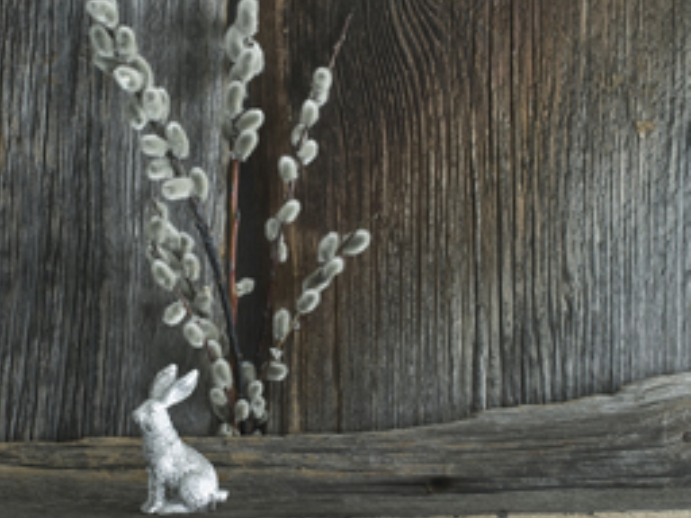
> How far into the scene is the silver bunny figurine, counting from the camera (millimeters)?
747mm
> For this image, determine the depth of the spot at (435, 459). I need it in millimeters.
819mm
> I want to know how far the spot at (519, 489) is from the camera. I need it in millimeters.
813mm
